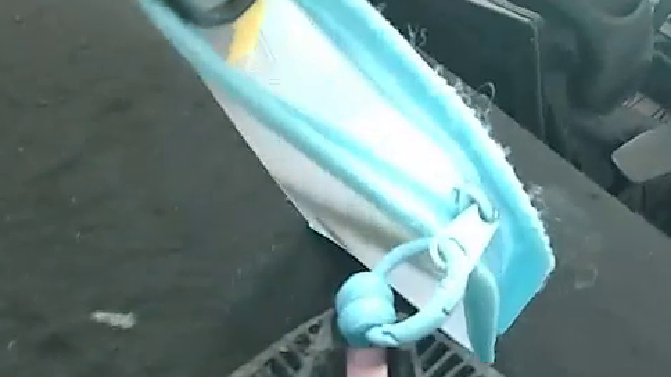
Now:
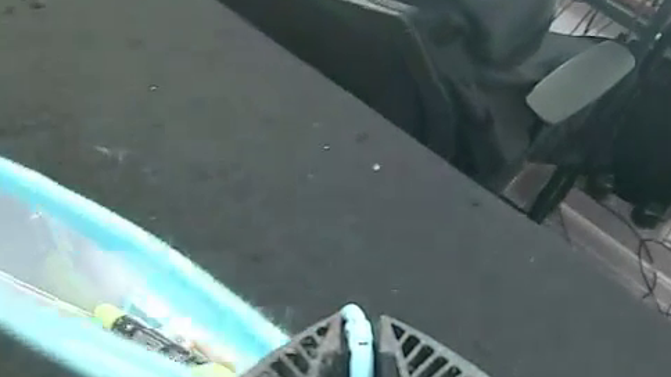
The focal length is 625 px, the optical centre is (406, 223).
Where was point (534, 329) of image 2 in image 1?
[665, 310]
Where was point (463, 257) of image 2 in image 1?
[590, 231]
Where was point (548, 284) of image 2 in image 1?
out of view
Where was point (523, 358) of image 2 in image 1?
[656, 333]
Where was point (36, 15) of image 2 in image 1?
out of view
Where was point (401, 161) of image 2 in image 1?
[527, 139]
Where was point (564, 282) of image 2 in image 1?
out of view
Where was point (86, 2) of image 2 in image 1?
out of view
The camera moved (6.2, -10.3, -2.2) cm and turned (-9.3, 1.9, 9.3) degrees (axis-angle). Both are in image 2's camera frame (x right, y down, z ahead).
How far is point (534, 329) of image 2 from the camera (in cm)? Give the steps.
Match in image 1: (665, 310)
Lens distortion: small
With the camera's turn undone = (665, 310) rotated by (9.3, -1.9, -9.3) degrees = (642, 167)
Shift in y = 167 - 329 = -162 px
Pixels from centre = 167 - 223 = -56 px
Depth = (focal length × move down - pixels from centre × move ahead) / shift = (625 × (-10.3) - (-56) × (-2.2)) / (-162) = (-6437.5 - 123.2) / (-162) = -6560.7 / (-162) = 40.5 cm
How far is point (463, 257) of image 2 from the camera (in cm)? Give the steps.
Match in image 1: (590, 231)
Lens distortion: small
With the camera's turn undone = (590, 231) rotated by (9.3, -1.9, -9.3) degrees = (561, 101)
Shift in y = 101 - 257 = -156 px
Pixels from centre = 101 - 223 = -122 px
Depth = (focal length × move down - pixels from centre × move ahead) / shift = (625 × (-10.3) - (-122) × (-2.2)) / (-156) = (-6437.5 - 268.4) / (-156) = -6705.9 / (-156) = 43.0 cm
